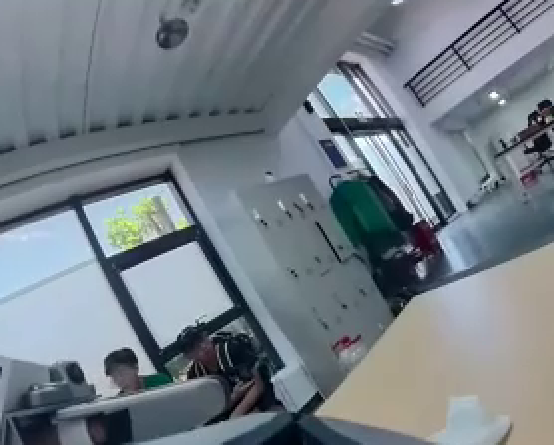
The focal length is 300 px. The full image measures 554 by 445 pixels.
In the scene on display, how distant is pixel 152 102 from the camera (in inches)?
94.69

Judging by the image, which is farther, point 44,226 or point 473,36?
point 473,36

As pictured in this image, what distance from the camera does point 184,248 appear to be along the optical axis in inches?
104.05

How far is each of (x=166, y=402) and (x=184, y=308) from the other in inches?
95.17

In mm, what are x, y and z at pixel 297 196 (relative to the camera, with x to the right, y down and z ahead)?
(177, -223, 2586)

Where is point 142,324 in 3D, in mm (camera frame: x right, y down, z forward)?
(-1043, 755, 2139)

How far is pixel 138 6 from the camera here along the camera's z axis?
157.3 centimetres

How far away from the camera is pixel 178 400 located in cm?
15.7

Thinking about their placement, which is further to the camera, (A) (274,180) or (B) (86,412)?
(A) (274,180)

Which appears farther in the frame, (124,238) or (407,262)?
(407,262)

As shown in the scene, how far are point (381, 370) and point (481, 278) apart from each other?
0.462m

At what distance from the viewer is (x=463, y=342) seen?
55.5 cm

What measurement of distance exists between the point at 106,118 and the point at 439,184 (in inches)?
206.91

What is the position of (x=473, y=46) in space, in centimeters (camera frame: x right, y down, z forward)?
(377.8, -360.1, 502.0)

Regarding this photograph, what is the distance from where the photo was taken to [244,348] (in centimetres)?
184.8

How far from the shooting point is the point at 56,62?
1.552 metres

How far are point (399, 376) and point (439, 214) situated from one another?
505.3 centimetres

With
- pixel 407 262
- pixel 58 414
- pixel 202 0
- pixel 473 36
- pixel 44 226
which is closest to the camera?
pixel 58 414

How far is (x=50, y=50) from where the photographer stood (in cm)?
146.0

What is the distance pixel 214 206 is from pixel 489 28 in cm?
621.8

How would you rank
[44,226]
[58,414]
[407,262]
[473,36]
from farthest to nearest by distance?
1. [473,36]
2. [407,262]
3. [44,226]
4. [58,414]

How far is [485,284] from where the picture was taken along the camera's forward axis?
763 millimetres

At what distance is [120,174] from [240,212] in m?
1.140
